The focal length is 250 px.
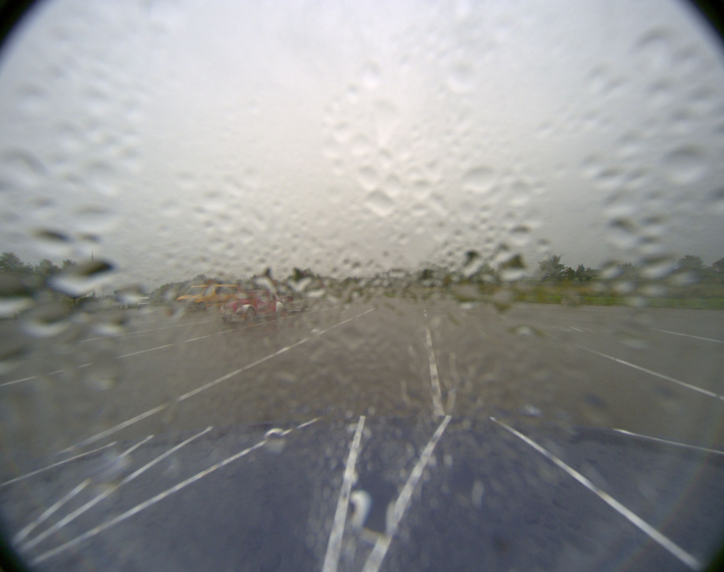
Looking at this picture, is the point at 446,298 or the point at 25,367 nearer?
the point at 25,367

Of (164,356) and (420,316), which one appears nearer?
(164,356)

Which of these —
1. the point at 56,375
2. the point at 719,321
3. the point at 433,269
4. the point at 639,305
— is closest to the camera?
the point at 56,375

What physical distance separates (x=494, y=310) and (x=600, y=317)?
4.86 meters

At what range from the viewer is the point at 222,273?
4648 cm

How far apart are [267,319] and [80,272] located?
109 feet

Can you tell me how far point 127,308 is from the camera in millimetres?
63249

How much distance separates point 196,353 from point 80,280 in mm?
37288

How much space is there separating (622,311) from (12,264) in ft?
135

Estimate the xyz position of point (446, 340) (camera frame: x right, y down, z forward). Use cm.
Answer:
(253, 156, 778)

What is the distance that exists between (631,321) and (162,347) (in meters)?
17.1

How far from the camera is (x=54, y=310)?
1013 inches

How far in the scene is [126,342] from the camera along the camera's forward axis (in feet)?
27.6

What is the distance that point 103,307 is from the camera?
36170mm

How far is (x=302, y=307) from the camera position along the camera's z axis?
54.2ft

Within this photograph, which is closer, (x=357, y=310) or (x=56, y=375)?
(x=56, y=375)

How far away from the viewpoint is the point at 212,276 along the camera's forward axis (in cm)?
4253

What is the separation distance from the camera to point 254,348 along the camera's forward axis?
7.22m

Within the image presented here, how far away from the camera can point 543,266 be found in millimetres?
55825

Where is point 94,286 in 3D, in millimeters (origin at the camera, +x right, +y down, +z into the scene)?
(-33293, -331, 31453)

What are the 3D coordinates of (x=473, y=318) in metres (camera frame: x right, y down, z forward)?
(5.47, 1.45, 12.60)

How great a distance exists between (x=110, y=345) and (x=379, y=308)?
46.7 ft

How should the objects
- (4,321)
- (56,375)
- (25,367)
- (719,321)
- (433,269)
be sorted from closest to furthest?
(56,375), (25,367), (719,321), (4,321), (433,269)
